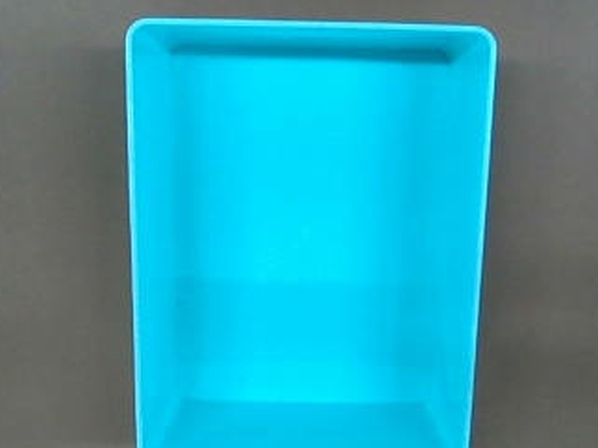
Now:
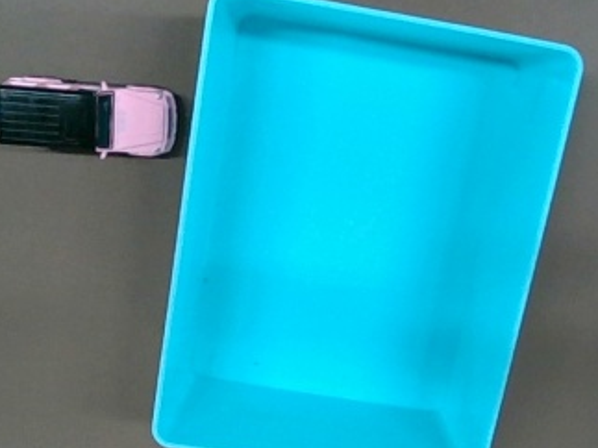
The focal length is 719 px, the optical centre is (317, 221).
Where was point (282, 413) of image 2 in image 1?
[274, 420]
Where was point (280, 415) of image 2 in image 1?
[272, 422]
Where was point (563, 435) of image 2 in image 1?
[553, 439]
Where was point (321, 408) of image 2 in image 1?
[312, 414]
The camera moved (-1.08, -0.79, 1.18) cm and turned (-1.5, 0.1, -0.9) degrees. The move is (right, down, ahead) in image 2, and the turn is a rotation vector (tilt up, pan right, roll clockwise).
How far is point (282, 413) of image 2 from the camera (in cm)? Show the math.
Same point in image 1: (274, 420)
Lens distortion: small
With the camera's turn undone = (274, 420) rotated by (1.5, -0.1, 0.9) degrees = (270, 399)
Parallax in y = 399 - 413 = -14 px
Pixels from centre = 399 - 221 = 178 px
Depth = (focal length * move down - pixels from centre * move ahead) / parallax = (719 * (-0.79) - 178 * 1.18) / (-14) = (-568.01 - 210.04) / (-14) = -778.05 / (-14) = 55.6 cm
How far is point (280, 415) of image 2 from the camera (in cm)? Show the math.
Same point in image 1: (272, 422)
Lens distortion: small
With the camera's turn undone = (272, 422) rotated by (1.5, -0.1, 0.9) degrees = (268, 401)
Parallax in y = 401 - 415 = -14 px
Pixels from centre = 401 - 221 = 180 px
Depth = (focal length * move down - pixels from centre * move ahead) / parallax = (719 * (-0.79) - 180 * 1.18) / (-14) = (-568.01 - 212.4) / (-14) = -780.41 / (-14) = 55.7 cm
